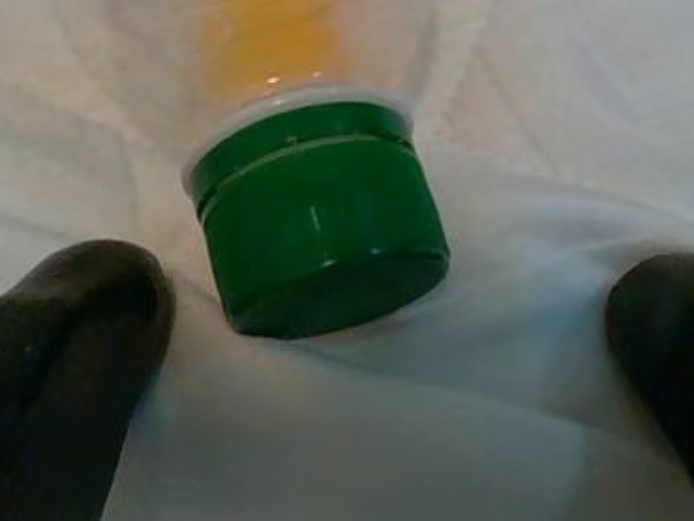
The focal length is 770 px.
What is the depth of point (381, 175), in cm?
9.3
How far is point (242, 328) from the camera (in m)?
0.09
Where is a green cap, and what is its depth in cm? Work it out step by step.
Position in the image: (316, 212)
Edge pixels: (209, 248), (428, 187)
Apparent size = √((428 − 209)² + (248 − 187)²) = 227 px
Actual size ≈ 2.8 cm
Depth = focal length × actual size ÷ apparent size = 770 × 2.8 ÷ 227 = 9.5 cm
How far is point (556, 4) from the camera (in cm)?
12.1
